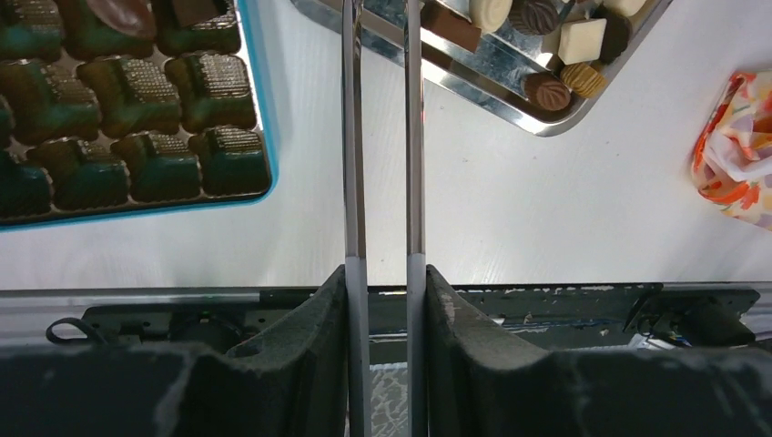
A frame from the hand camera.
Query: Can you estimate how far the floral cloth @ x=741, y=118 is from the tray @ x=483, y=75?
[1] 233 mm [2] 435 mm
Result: [1]
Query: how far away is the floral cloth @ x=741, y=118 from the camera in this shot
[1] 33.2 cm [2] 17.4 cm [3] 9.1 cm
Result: [1]
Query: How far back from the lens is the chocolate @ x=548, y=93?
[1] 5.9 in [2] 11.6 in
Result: [2]
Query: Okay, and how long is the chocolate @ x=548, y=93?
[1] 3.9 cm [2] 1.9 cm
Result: [1]
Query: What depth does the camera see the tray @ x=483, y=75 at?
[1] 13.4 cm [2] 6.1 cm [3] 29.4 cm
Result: [3]
